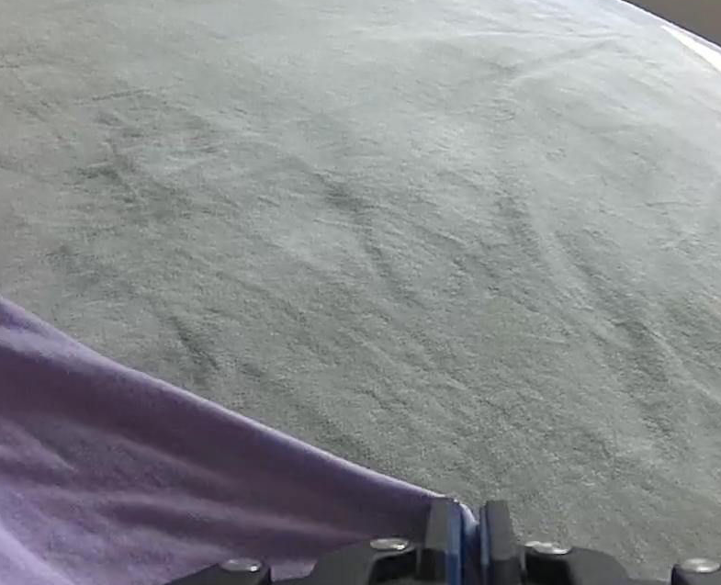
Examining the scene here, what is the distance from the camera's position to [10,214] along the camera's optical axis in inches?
9.85

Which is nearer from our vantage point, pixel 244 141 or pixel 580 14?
pixel 244 141

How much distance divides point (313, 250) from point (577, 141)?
0.835ft

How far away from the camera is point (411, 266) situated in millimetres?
275

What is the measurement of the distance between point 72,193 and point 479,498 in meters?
0.205

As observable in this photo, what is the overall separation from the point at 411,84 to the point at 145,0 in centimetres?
23.5

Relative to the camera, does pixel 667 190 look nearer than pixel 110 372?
No

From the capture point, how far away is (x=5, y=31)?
40.4 centimetres

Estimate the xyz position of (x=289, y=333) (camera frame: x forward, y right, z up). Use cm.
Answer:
(22.9, -2.4, -1.4)

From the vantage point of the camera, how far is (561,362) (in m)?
0.248

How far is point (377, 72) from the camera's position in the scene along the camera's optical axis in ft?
1.513

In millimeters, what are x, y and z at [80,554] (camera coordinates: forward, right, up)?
(137, -65, -56)

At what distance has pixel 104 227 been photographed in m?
0.257

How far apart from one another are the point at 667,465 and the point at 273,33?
1.354 ft

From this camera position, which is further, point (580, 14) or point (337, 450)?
point (580, 14)

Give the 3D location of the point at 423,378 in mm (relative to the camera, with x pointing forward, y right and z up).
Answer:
(227, 21, -29)

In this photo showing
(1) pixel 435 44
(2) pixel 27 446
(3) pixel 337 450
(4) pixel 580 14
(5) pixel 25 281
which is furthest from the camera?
(4) pixel 580 14

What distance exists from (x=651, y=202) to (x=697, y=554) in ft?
0.870

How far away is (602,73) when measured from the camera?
629 millimetres

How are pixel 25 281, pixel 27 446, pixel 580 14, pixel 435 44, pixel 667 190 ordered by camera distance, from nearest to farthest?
pixel 27 446, pixel 25 281, pixel 667 190, pixel 435 44, pixel 580 14

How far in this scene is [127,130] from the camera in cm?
32.2

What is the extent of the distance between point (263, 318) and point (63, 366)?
0.082 meters

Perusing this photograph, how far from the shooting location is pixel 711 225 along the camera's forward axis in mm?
392
